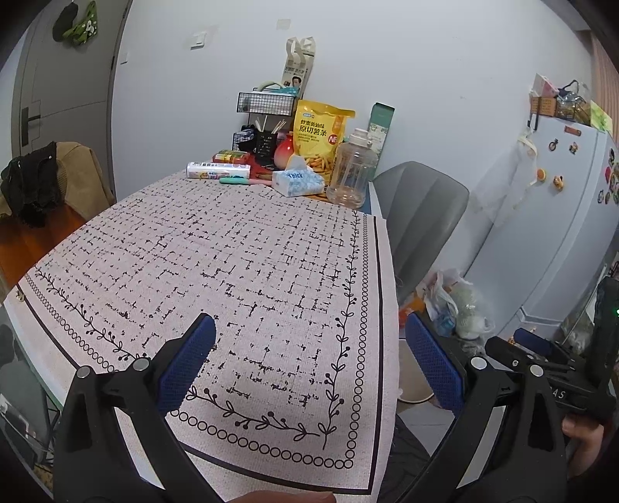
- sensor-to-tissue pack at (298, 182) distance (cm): 64.9
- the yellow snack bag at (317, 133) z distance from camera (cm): 75.7
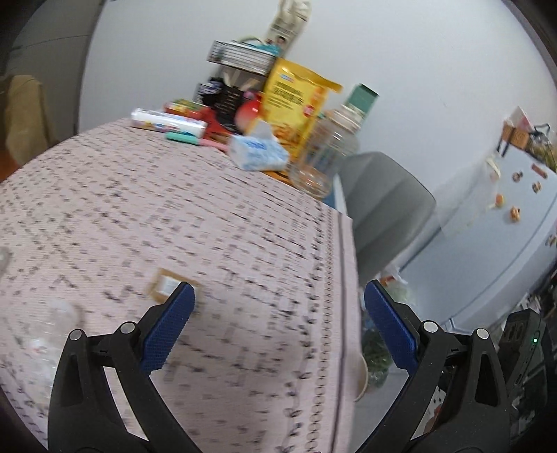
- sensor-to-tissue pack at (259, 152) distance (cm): 46.2
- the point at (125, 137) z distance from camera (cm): 37.5
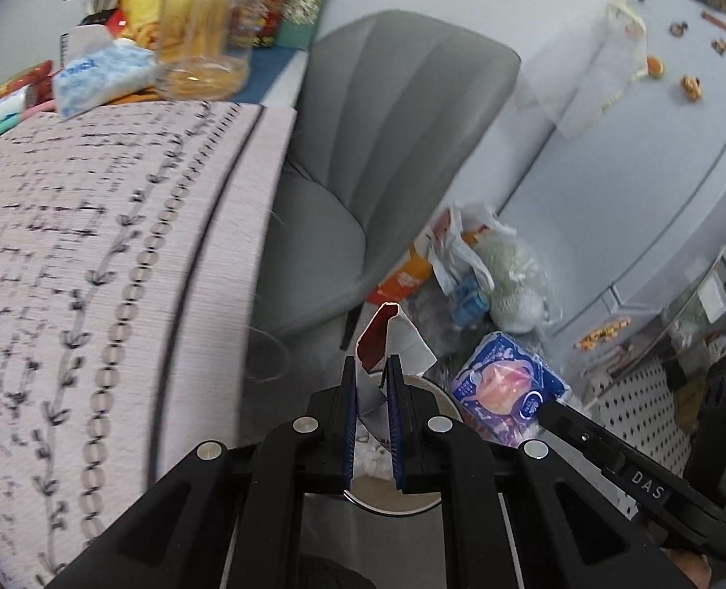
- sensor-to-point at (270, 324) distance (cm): 47.5
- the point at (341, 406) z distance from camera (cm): 8.6
